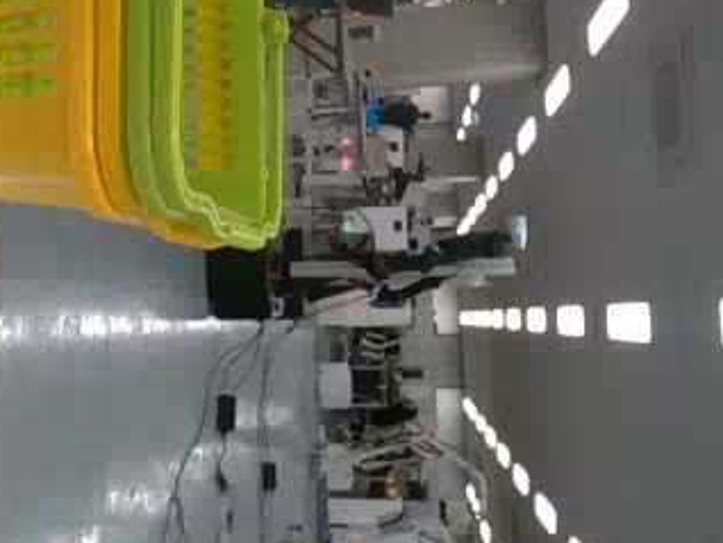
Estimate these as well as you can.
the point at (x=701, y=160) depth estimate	5.17 m
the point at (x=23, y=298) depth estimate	2.29 m
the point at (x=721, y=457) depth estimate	5.12 m
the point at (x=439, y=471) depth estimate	8.58 m
